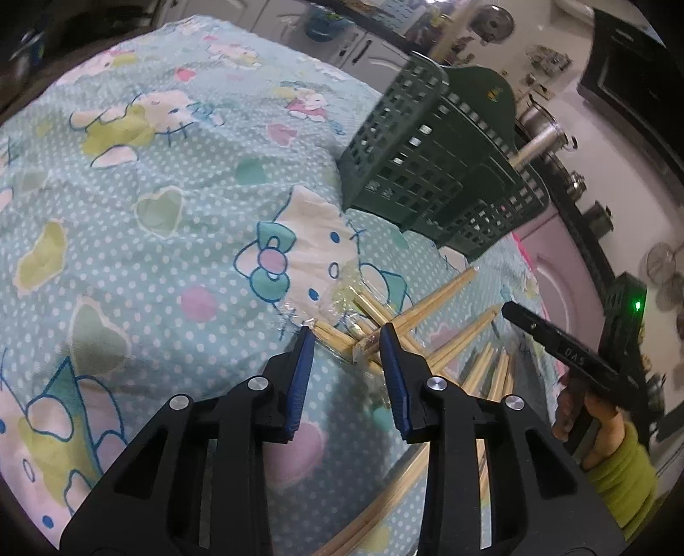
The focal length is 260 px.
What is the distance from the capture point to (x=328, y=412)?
0.348 ft

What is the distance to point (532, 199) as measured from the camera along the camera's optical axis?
18.9 centimetres

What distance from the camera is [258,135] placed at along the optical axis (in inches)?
6.99

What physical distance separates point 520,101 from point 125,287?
5.919ft

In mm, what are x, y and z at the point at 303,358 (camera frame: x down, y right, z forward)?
(33, -15, 98)

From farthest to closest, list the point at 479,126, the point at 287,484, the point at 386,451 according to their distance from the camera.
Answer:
1. the point at 479,126
2. the point at 386,451
3. the point at 287,484

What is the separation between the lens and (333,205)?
171mm

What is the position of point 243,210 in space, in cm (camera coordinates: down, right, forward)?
(-3.4, -5.4, 13.5)

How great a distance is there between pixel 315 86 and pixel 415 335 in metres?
0.341

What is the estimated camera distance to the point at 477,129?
0.134 meters

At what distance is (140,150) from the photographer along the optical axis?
112mm

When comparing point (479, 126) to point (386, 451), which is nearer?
point (386, 451)

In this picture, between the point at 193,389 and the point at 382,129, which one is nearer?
the point at 193,389

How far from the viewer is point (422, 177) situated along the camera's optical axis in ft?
0.562

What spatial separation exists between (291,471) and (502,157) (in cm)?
25.9

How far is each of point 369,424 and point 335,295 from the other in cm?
7.0

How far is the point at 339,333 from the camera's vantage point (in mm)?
131
